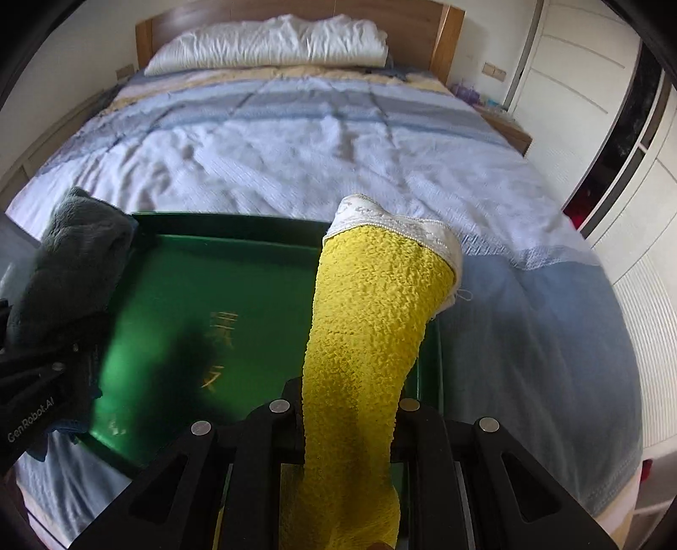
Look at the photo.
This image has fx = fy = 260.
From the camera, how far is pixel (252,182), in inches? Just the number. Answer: 10.4
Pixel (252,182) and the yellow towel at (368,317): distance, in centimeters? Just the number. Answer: 24.6
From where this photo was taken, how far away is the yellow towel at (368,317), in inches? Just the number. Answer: 3.2
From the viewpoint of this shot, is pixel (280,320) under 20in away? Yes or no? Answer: Yes.
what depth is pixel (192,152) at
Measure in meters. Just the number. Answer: 0.320
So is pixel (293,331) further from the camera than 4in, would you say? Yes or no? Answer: Yes.
